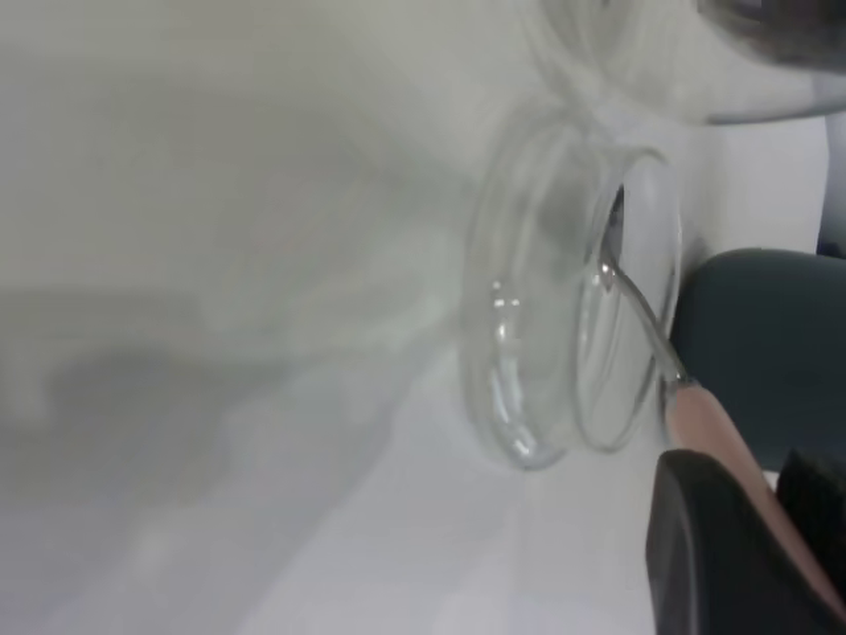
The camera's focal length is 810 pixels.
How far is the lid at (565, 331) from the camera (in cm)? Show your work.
Physical size: about 10.1 cm
Endpoints: (552, 462), (588, 119)
Size in pixels = sqrt((588 - 552)^2 + (462 - 119)^2) = 345 px
Depth = focal length * physical size / size in pixels = 810 * 10.1 / 345 = 23.7 cm
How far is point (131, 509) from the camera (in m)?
0.110
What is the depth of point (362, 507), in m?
0.160
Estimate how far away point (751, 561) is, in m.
0.095
